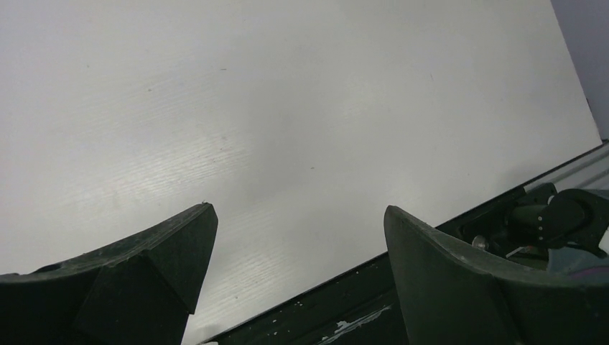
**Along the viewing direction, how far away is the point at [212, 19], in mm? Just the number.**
394

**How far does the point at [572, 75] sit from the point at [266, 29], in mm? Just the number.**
549

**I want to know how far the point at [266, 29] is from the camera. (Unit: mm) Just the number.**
412

